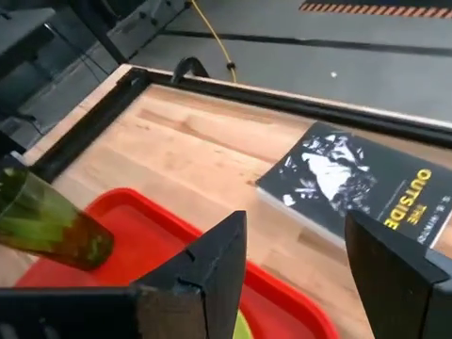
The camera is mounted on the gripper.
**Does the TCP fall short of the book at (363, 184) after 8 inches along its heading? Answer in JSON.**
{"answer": true}

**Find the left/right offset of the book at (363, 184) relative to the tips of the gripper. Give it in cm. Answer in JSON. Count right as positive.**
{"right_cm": 10.0}

